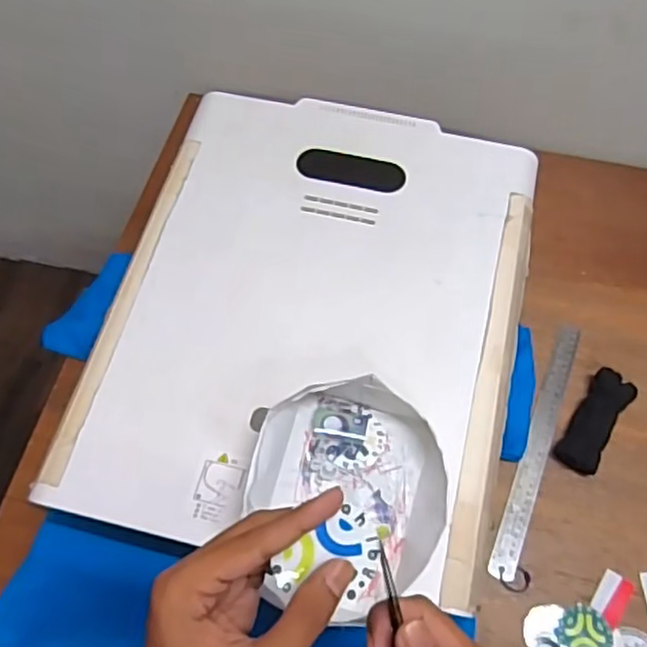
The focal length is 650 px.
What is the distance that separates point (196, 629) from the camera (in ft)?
1.00

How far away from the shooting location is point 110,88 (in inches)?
68.91

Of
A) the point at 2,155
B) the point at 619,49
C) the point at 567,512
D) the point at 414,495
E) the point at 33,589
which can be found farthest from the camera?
the point at 2,155

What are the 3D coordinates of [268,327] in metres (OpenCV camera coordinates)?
(-0.054, 0.004, 0.648)

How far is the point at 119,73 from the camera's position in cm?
172.9

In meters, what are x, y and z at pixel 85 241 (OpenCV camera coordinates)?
(-0.682, -0.235, 1.862)

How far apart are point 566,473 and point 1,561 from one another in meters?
0.64

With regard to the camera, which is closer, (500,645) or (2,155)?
(500,645)

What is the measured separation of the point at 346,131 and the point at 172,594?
0.58m

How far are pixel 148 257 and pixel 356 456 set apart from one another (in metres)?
0.31

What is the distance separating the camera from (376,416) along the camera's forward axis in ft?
1.95

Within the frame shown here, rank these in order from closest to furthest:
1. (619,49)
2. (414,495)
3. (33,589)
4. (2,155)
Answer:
(414,495), (33,589), (619,49), (2,155)

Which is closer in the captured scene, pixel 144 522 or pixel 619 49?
pixel 144 522

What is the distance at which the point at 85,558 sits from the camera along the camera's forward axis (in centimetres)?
66.2

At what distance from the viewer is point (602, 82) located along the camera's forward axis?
1020 mm

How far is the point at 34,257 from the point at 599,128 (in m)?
1.49

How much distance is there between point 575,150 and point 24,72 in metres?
1.34

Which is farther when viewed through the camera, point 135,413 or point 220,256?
point 220,256

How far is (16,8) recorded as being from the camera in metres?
1.54

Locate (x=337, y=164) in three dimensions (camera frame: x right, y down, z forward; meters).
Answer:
(0.016, -0.180, 0.734)

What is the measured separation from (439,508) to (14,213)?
1.66 metres

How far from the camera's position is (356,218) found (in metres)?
0.70

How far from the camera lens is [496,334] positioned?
641 mm
